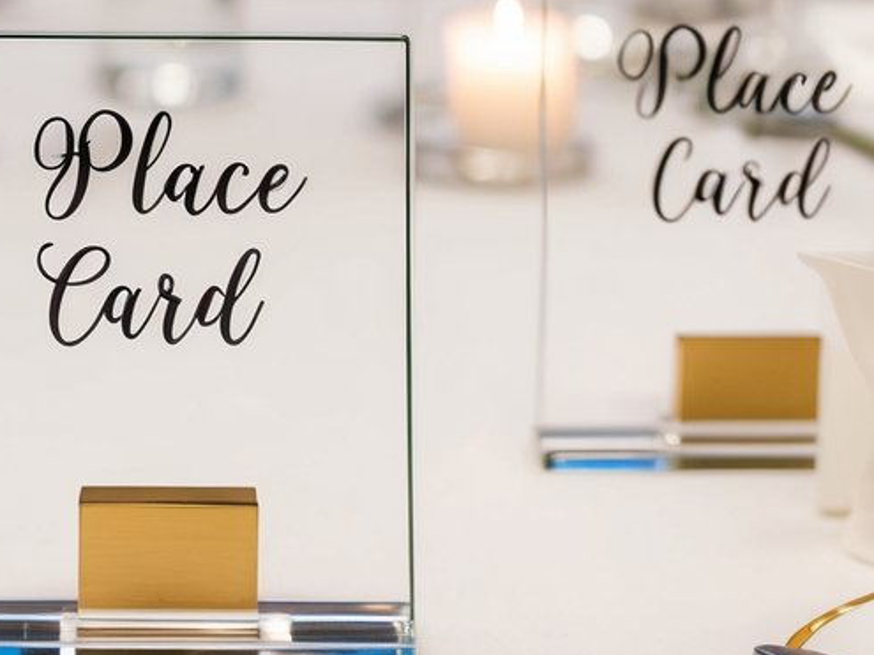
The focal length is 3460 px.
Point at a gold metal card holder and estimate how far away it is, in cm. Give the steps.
Pixel: (168, 549)
Endpoints: (80, 549), (256, 549)
Size in the image = 256 - 80 = 176 px
Physical size ~ 3.8 cm
Depth = focal length * physical size / size in the image = 3460 * 3.8 / 176 = 74.7 cm
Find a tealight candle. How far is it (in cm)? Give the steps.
Pixel: (509, 78)
Endpoints: (495, 4), (528, 158)
Size in the image = sqrt((528 - 495)**2 + (158 - 4)**2) = 157 px
Physical size ~ 4.7 cm
Depth = focal length * physical size / size in the image = 3460 * 4.7 / 157 = 103.6 cm
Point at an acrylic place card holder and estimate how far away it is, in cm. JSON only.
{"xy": [173, 357], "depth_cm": 75.3}
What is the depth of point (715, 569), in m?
0.779
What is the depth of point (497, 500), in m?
0.809
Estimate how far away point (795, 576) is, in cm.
77.6
